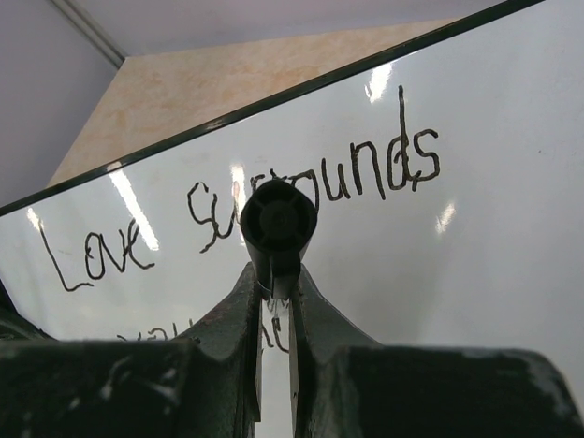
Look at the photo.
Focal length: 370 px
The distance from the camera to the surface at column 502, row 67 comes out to seven inches.
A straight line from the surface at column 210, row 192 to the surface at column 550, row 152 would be seven inches long.
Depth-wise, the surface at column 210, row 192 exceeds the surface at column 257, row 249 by five inches.
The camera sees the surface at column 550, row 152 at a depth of seven inches.
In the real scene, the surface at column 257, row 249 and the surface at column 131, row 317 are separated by eight inches, point to point.
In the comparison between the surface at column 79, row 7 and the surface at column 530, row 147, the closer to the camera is the surface at column 530, row 147.
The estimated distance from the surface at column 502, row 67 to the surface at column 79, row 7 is thirty-two inches.
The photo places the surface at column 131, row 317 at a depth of ten inches.
